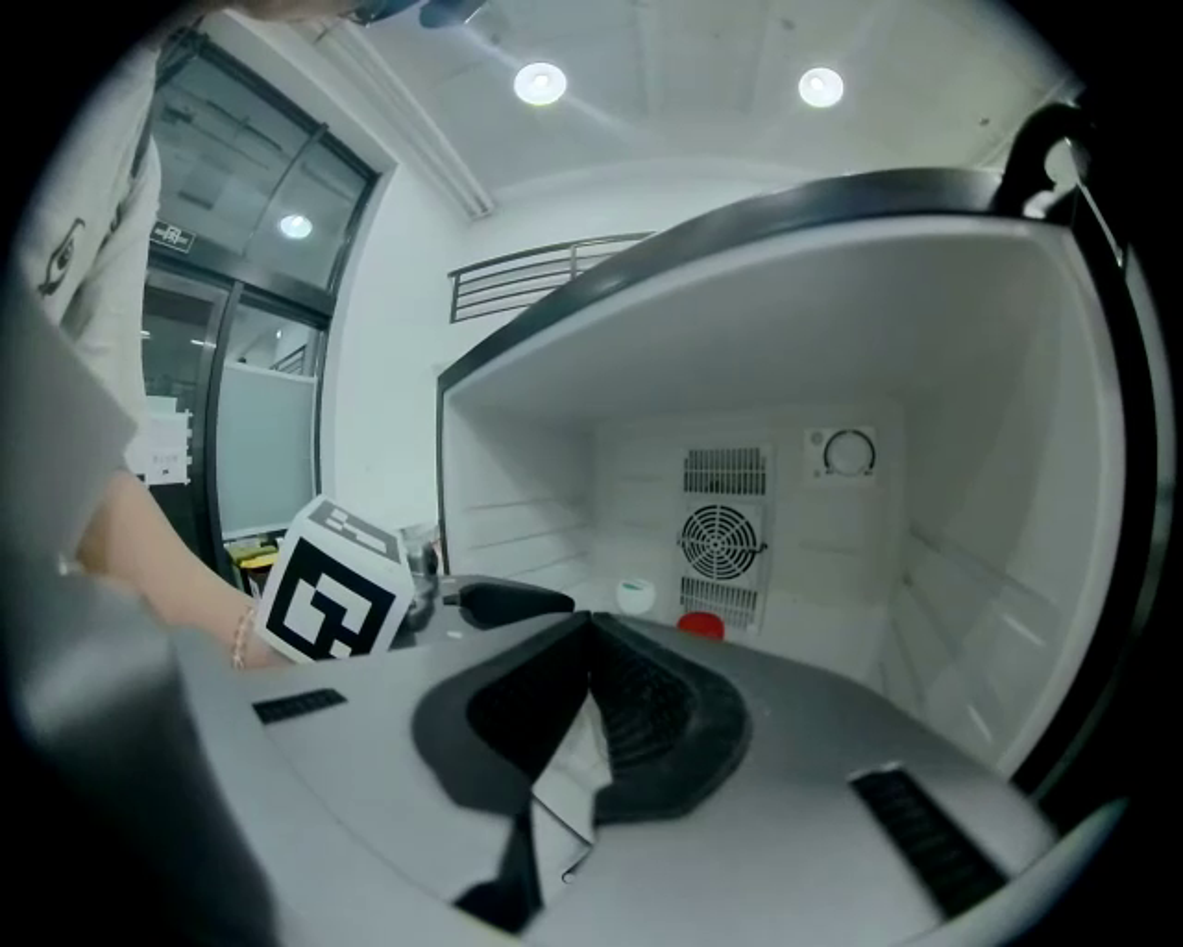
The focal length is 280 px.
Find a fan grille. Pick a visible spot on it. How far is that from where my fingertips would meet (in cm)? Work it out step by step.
Where the fingertips would meet: pixel (579, 606), depth: about 10.7 cm
Fan grille: pixel (716, 541), depth: about 27.4 cm
Forward = object depth - fingertip depth = 27.4 - 10.7 = 16.7 cm
Right of the fingertips: about 13.2 cm
Down from the fingertips: about 1.5 cm
Straight-line distance = sqrt(forward^2 + right^2 + down^2) = sqrt(16.7^2 + 13.2^2 + 1.5^2) = 21.3 cm
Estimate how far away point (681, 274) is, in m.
0.09
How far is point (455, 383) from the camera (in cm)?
22.0
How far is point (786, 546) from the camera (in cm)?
23.5
